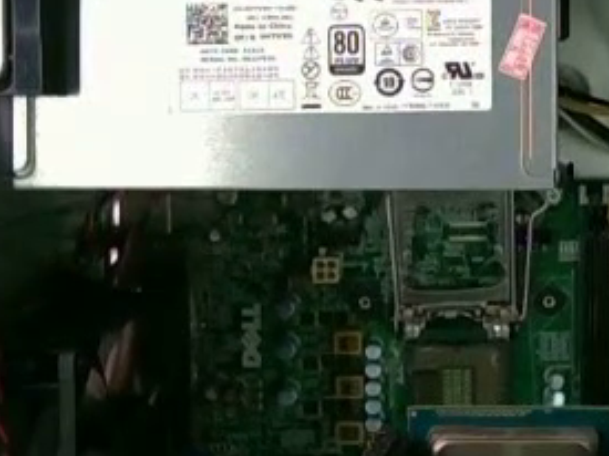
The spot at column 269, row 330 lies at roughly 37.3 centimetres from the camera.
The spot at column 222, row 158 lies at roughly 22.2 centimetres from the camera.
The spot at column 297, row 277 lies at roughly 36.6 centimetres from the camera.
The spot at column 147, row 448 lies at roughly 28.9 centimetres from the camera.
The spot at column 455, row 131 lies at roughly 21.1 centimetres from the camera.
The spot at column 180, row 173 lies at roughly 22.4 centimetres from the camera.
